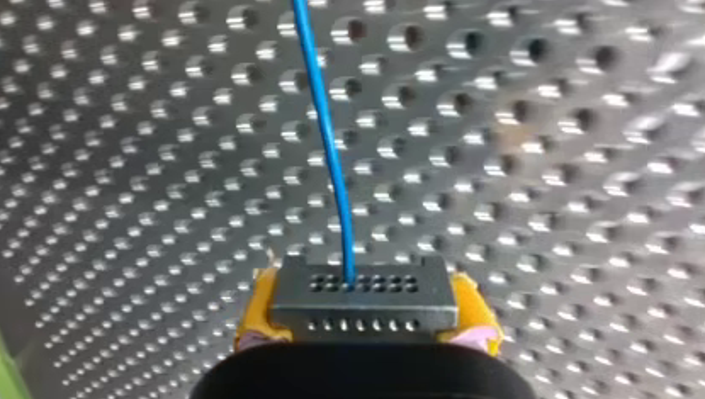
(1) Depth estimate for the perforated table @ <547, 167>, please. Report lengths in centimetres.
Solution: 17.9 centimetres
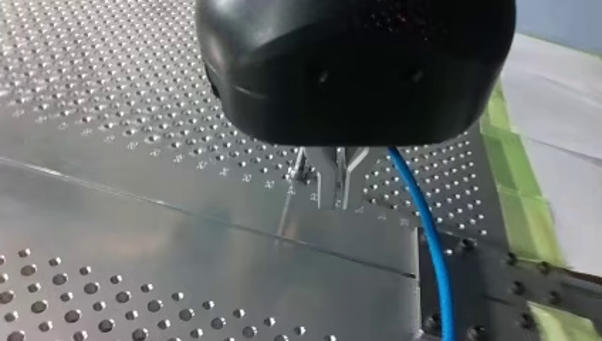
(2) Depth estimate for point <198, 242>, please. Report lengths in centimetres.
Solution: 30.6 centimetres
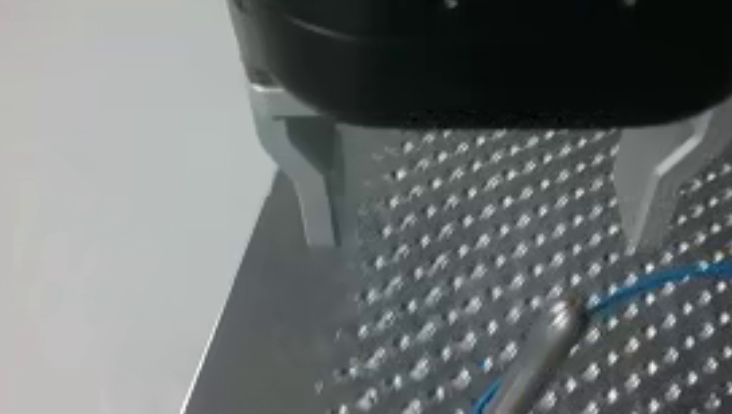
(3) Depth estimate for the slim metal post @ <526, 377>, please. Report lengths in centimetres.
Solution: 23.2 centimetres
